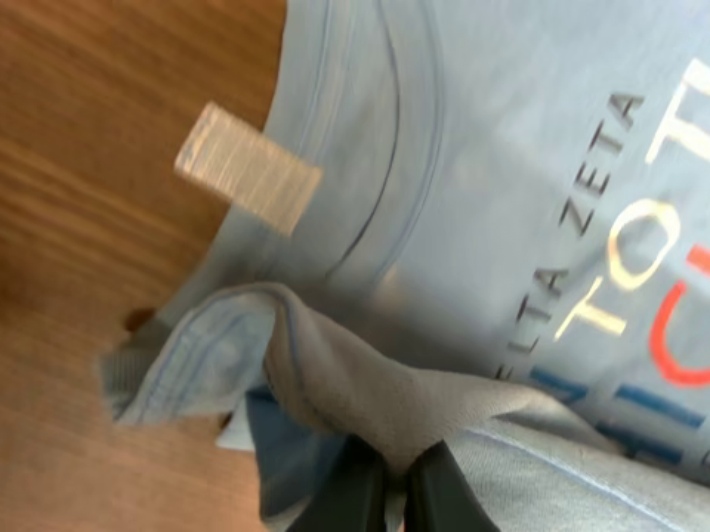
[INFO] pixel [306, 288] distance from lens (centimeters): 20
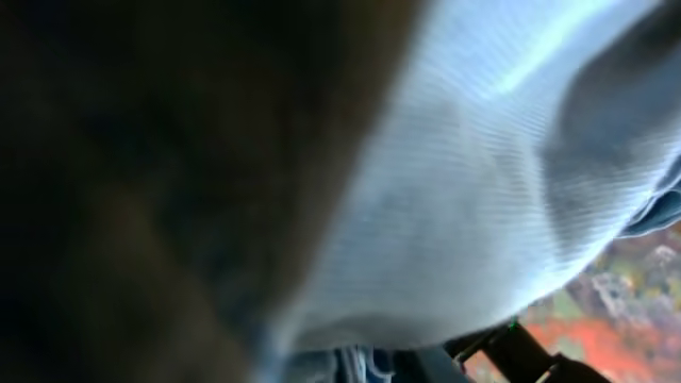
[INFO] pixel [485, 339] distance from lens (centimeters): 43
